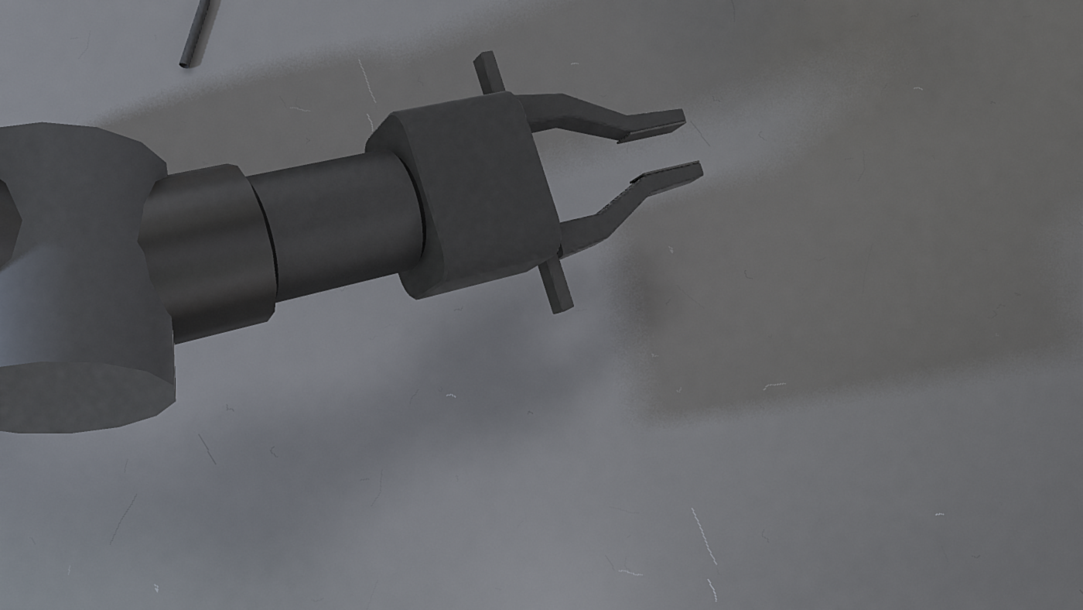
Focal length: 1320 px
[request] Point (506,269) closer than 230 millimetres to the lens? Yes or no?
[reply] no
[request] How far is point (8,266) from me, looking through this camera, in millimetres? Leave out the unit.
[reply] 428
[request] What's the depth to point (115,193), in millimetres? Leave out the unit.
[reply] 451
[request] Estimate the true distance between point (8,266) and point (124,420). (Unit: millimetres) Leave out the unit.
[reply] 80
